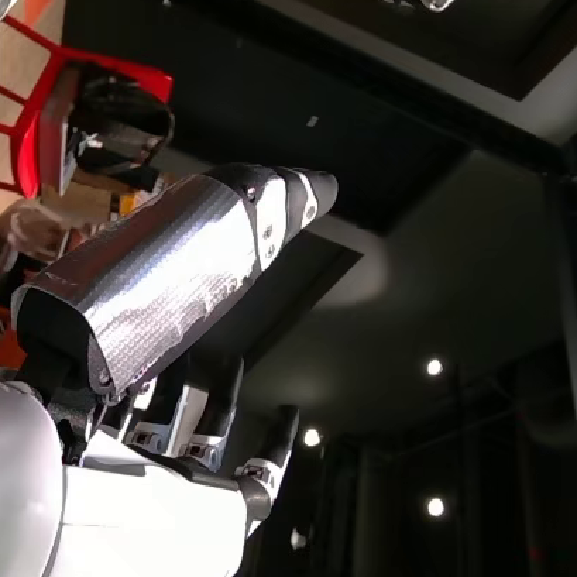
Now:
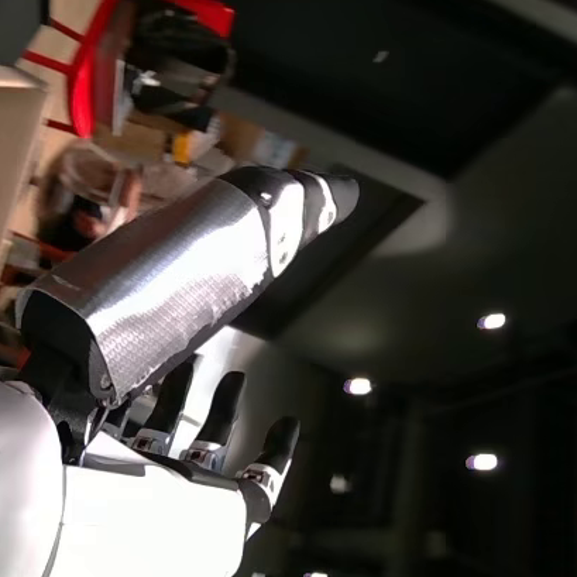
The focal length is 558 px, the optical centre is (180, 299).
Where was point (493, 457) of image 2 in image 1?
[441, 503]
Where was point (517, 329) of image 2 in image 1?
[456, 374]
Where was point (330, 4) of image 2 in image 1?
[264, 74]
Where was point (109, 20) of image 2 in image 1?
[53, 86]
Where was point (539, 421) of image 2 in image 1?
[483, 463]
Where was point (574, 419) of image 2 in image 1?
[515, 460]
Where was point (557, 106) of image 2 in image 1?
[473, 166]
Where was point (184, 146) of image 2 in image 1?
[130, 205]
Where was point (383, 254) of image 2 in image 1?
[325, 307]
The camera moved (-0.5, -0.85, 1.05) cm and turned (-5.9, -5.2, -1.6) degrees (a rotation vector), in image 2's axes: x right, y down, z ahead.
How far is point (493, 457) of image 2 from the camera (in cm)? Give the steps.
In image 1: (441, 503)
Lens distortion: small
Without the rotation = (441, 503) rotated by (5.9, 5.2, 1.6) degrees = (490, 456)
Parallax in x = 490 - 493 = -3 px, too small to triangulate
Depth by eye ≈ 399.3 cm
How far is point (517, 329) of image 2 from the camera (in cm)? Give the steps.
In image 1: (456, 374)
Lens distortion: small
Without the rotation = (456, 374) rotated by (5.9, 5.2, 1.6) degrees = (518, 327)
Parallax in y = 327 - 329 = -2 px, too small to triangulate
Depth by eye ≈ 413.6 cm
